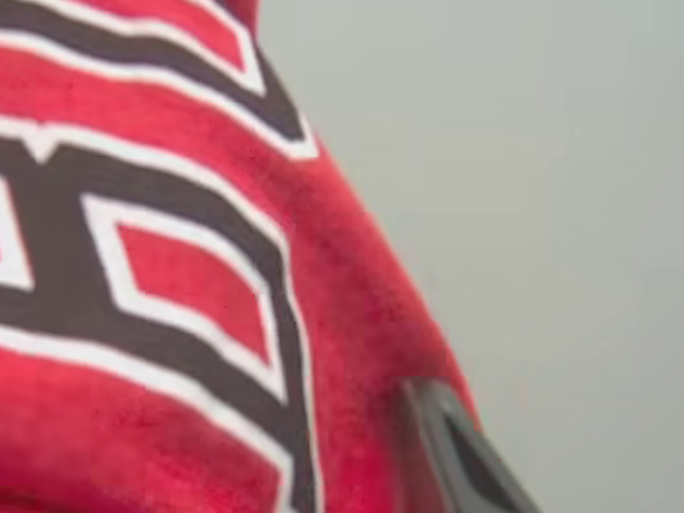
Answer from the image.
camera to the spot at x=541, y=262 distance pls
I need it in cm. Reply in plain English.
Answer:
The depth is 57.4 centimetres.
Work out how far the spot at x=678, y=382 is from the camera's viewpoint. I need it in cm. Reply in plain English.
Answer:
56.5 centimetres from the camera.
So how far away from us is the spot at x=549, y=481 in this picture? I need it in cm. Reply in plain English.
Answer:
Approximately 59.0 centimetres.
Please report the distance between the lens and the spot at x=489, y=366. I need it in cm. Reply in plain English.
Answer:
58.9 centimetres or so.
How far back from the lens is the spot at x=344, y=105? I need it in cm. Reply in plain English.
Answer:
That's 58.7 centimetres.
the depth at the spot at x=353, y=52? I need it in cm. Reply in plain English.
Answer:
58.0 centimetres from the camera.
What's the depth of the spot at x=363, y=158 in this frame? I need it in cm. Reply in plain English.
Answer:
The camera is 58.9 centimetres from the spot at x=363, y=158.
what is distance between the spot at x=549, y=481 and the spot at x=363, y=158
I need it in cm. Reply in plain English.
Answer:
Roughly 25.5 centimetres.
